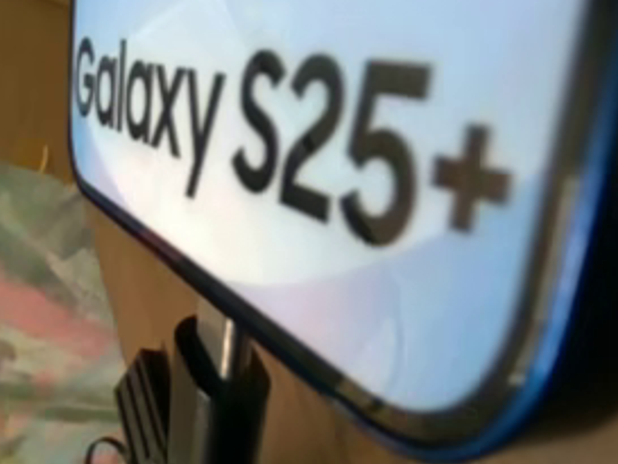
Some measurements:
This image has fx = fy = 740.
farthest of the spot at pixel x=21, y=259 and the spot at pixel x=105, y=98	the spot at pixel x=21, y=259
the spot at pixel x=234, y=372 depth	7 centimeters
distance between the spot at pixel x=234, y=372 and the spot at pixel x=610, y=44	5 centimeters
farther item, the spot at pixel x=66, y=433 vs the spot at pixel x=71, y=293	the spot at pixel x=66, y=433
